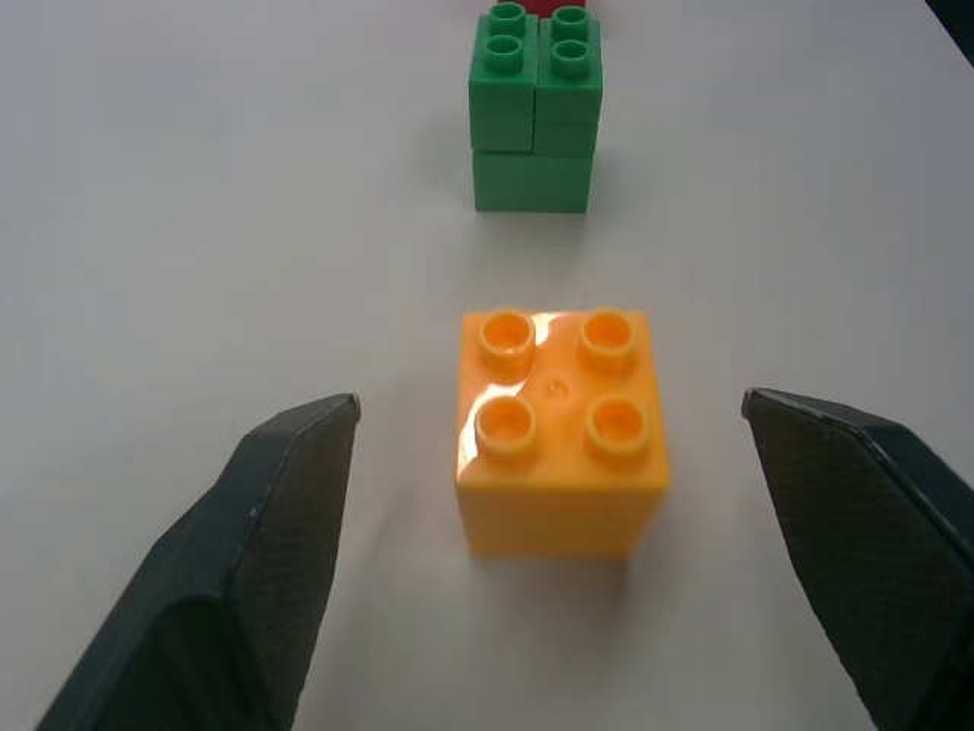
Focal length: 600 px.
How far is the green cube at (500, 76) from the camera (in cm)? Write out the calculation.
Real size ≈ 1.6 cm
Edge pixels: (469, 76), (536, 76)
Size in the image = 536 - 469 = 67 px
Distance = focal length * real size / size in the image = 600 * 1.6 / 67 = 14.3 cm
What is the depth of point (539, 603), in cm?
10.6
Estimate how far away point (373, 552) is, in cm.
11.3
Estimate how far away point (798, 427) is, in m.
0.085
